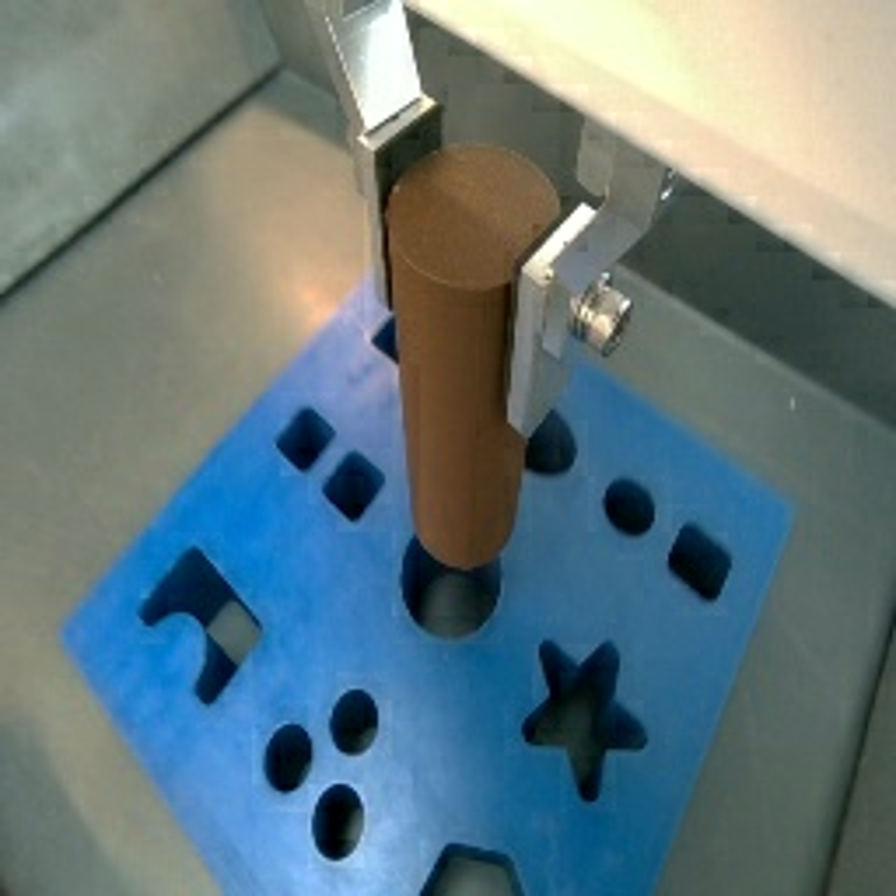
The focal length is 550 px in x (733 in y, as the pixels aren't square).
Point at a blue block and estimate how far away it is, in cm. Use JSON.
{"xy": [635, 579], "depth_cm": 22.5}
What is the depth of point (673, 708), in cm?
20.4
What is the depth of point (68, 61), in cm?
39.9
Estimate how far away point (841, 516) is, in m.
0.287
